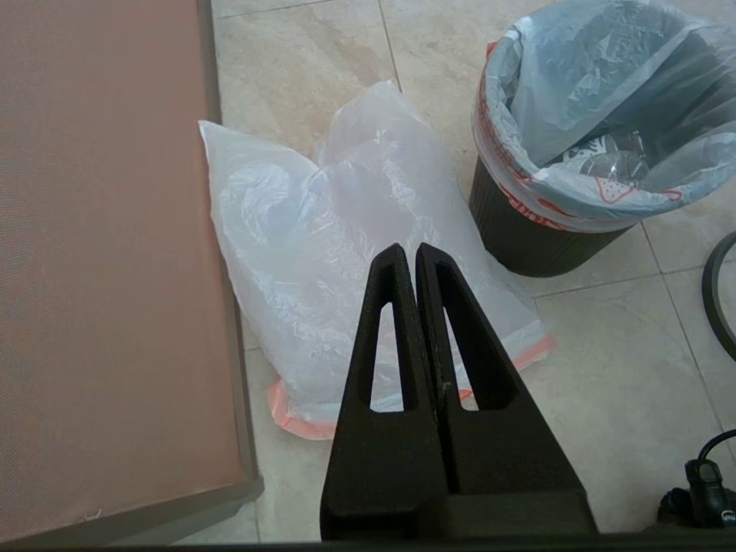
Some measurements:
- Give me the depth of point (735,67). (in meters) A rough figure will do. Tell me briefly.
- Around 0.49 m.
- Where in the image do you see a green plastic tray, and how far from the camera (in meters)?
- I can't answer that: there isn't a green plastic tray in the photo.
